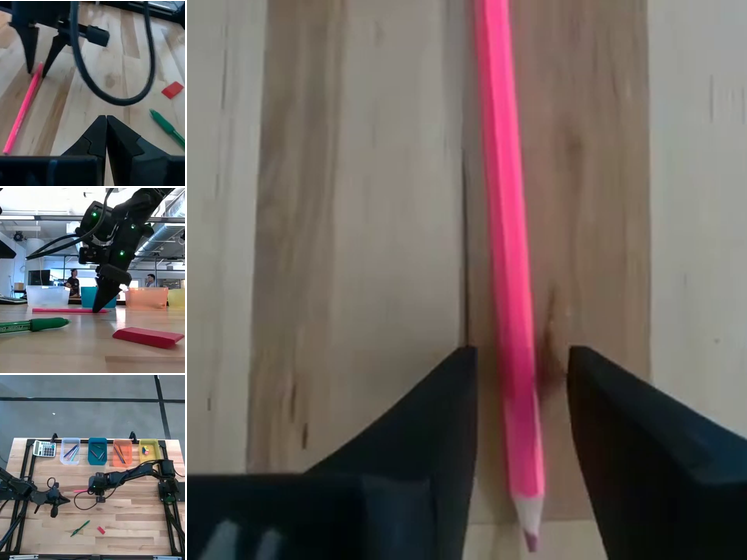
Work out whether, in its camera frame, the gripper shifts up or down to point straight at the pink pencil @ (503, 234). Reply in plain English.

It has to go up to point at the pink pencil @ (503, 234).

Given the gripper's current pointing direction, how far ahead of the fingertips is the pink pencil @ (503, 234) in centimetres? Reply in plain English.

About 0.9 centimetres, forward only.

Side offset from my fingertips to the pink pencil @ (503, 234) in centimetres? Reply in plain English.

I'd say 0.6 centimetres to the left.

